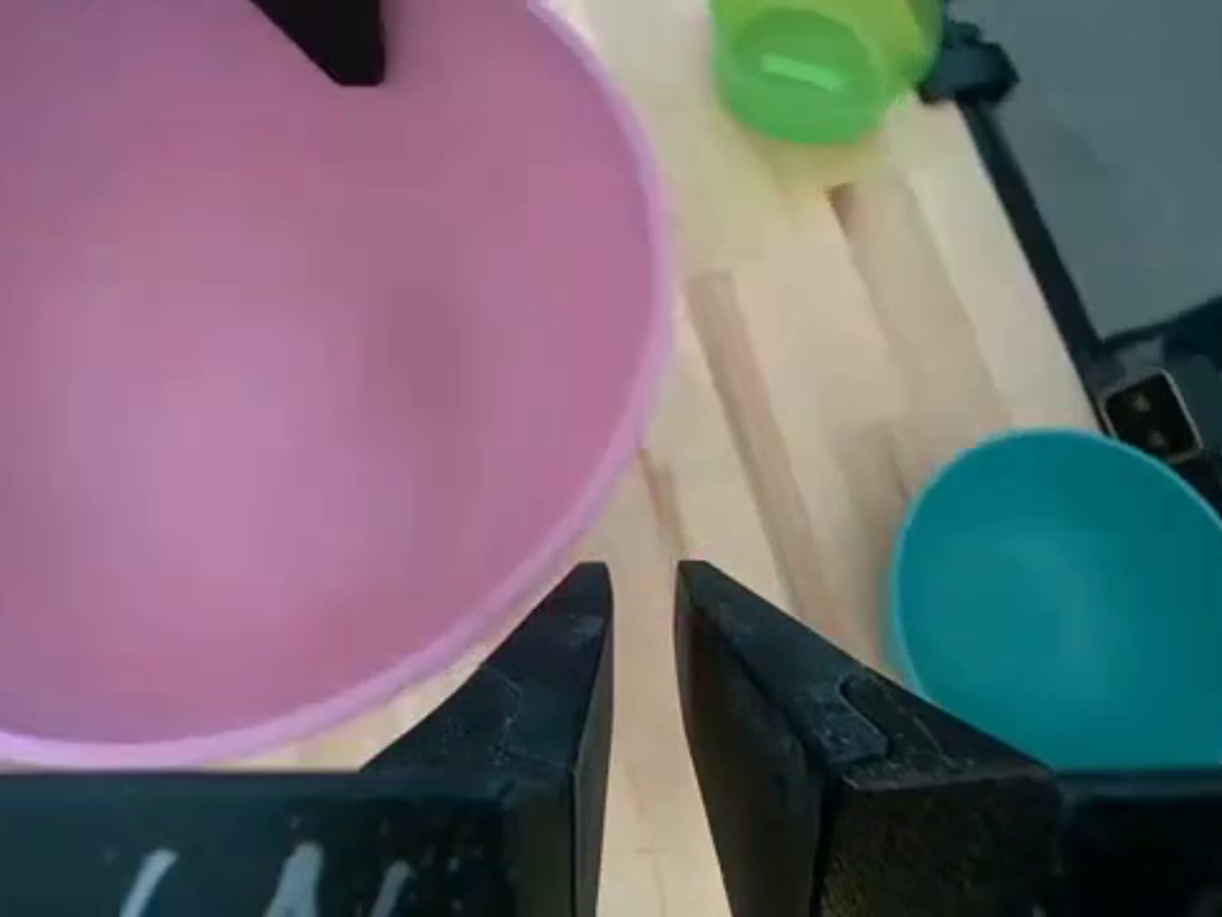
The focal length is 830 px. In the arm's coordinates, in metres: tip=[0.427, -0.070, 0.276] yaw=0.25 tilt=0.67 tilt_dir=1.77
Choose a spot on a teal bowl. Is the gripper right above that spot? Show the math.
Teal bowl: at (1073, 587)
Where the gripper would land: (576, 703)
Error right in the picture ~ 0.227 m
Error up in the picture ~ 0.049 m
Picture right, in the arm's axes = (cos(yaw), sin(yaw)) = (cos(0.25), sin(0.25)) = (0.969, 0.247)
Picture up, in the arm's axes = (-sin(yaw), cos(yaw)) = (-0.247, 0.969)
Move = error right * picture right + error up * picture up = 0.227 * (0.969, 0.247) + 0.049 * (-0.247, 0.969) = (0.208, 0.104) m
Goal = tip + move = (0.427, -0.070) + (0.208, 0.104) = (0.635, 0.034) m
Length of the move = sqrt(0.208**2 + 0.104**2) = 0.233 m
Lined up (within 0.02 m)? 0.233 >= 0.02, so no
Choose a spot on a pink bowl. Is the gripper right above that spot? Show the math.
Pink bowl: at (215, 317)
Where the gripper would land: (576, 703)
Error right in the picture ~ -0.085 m
Error up in the picture ~ 0.068 m
Picture right, in the arm's axes = (cos(yaw), sin(yaw)) = (cos(0.25), sin(0.25)) = (0.969, 0.247)
Picture up, in the arm's axes = (-sin(yaw), cos(yaw)) = (-0.247, 0.969)
Move = error right * picture right + error up * picture up = -0.085 * (0.969, 0.247) + 0.068 * (-0.247, 0.969) = (-0.099, 0.045) m
Goal = tip + move = (0.427, -0.070) + (-0.099, 0.045) = (0.328, -0.025) m
Length of the move = sqrt((-0.099)**2 + 0.045**2) = 0.109 m
Lined up (within 0.02 m)? 0.109 >= 0.02, so no
